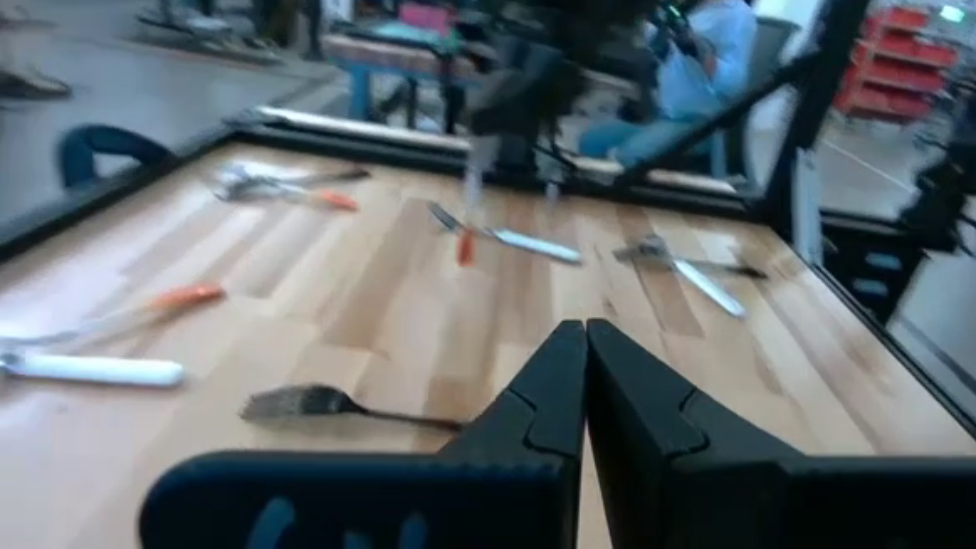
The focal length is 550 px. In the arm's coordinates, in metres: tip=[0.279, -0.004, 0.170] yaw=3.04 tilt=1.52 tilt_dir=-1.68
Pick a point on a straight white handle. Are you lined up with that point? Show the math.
Straight white handle: at (123, 371)
Going straight down, the gripper lands: below the picture
Error right in the picture ~ -0.231 m
Error up in the picture ~ 0.169 m
Picture right, in the arm's axes = (cos(yaw), sin(yaw)) = (cos(3.04), sin(3.04)) = (-0.995, 0.101)
Picture up, in the arm's axes = (-sin(yaw), cos(yaw)) = (-0.101, -0.995)
Move = error right * picture right + error up * picture up = -0.231 * (-0.995, 0.101) + 0.169 * (-0.101, -0.995) = (0.213, -0.191) m
Goal = tip + move = (0.279, -0.004) + (0.213, -0.191) = (0.492, -0.195) m
Length of the move = sqrt(0.213**2 + (-0.191)**2) = 0.286 m
Lined up (within 0.02 m)? 0.286 >= 0.02, so no
